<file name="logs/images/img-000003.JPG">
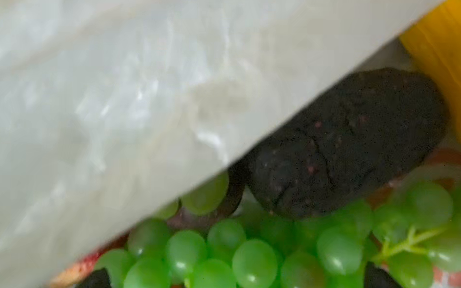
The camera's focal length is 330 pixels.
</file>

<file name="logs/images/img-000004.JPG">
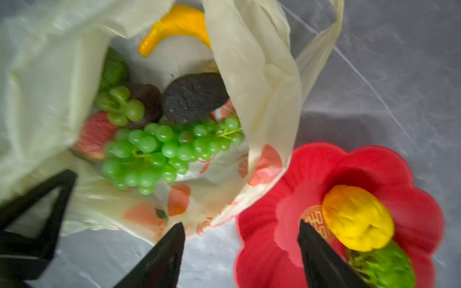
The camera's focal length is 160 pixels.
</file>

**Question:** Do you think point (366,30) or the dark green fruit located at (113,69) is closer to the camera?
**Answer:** dark green fruit located at (113,69)

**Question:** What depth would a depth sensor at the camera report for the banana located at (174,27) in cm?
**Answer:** 19.5

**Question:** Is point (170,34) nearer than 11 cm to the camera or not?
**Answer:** no

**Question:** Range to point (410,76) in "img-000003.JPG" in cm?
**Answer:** 12.5

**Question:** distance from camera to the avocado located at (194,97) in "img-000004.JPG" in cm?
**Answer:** 18.4

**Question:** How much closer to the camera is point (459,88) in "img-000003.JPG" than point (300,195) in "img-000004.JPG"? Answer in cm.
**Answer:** 11.7

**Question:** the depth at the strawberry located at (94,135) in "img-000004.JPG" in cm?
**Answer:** 18.5

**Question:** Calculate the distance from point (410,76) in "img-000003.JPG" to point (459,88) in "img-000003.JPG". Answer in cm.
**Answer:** 2.0

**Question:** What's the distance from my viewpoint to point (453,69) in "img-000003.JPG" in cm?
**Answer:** 12.5

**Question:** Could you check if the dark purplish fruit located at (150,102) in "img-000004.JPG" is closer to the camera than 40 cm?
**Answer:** yes

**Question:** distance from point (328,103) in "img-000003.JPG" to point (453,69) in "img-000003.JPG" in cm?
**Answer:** 5.2

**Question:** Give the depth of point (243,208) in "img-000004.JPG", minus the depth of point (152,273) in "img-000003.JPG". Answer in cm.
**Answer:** 2.8

